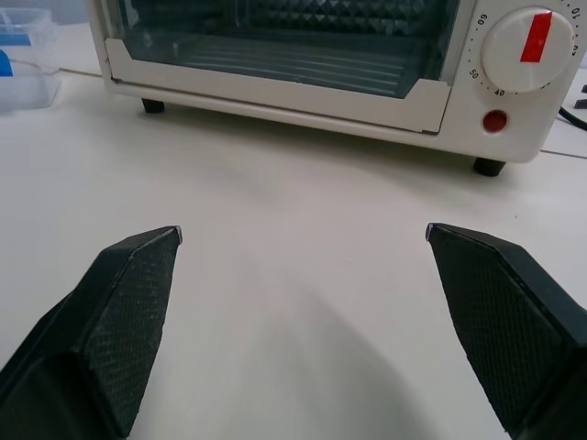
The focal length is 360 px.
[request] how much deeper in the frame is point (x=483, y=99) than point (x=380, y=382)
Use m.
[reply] about 0.092 meters
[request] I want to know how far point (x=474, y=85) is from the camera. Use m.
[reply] about 0.211 meters
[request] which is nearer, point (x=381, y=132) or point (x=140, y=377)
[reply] point (x=140, y=377)
